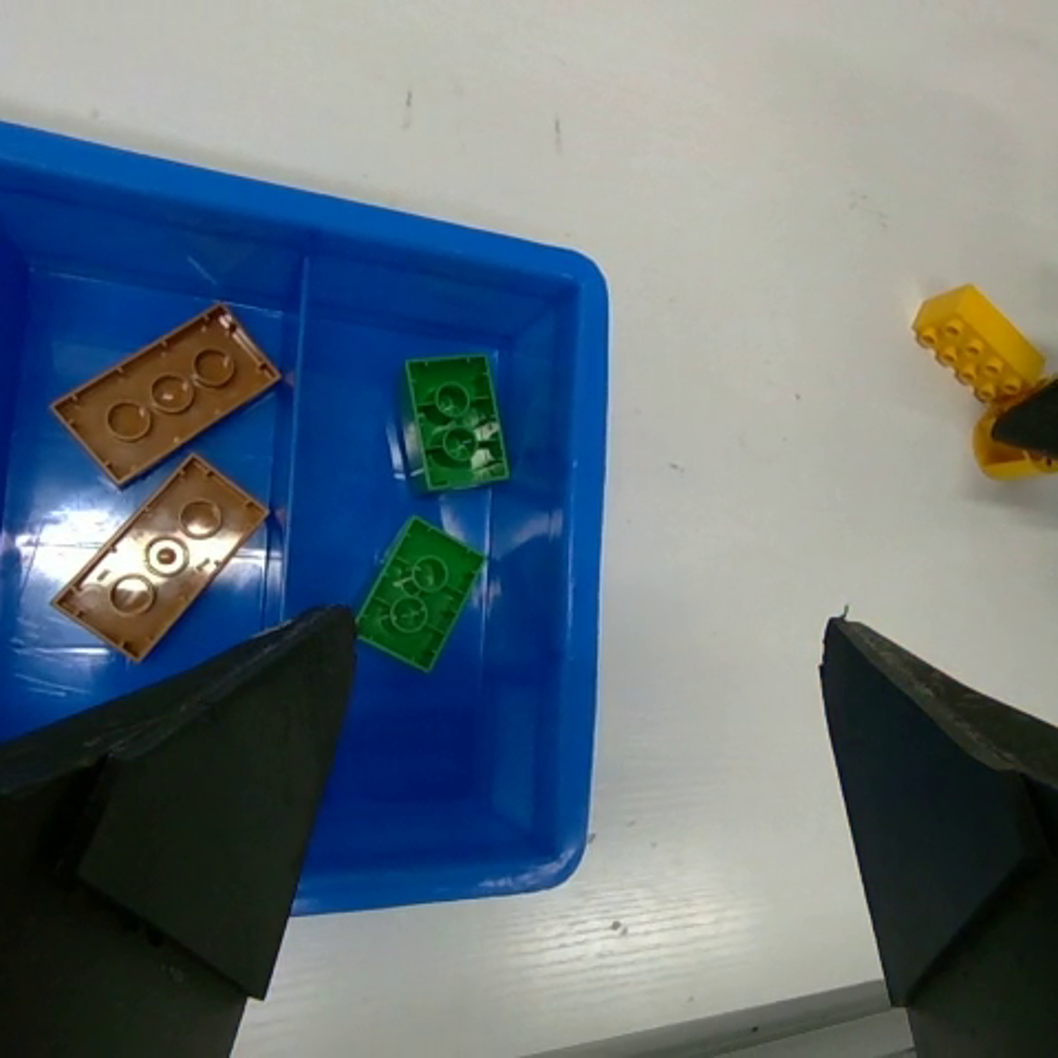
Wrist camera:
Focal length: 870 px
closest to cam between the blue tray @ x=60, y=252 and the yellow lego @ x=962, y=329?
the blue tray

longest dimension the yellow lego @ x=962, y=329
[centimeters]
6.8 centimeters

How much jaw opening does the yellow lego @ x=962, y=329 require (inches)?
1.4 inches

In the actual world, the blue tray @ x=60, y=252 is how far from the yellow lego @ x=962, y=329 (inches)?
15.2 inches

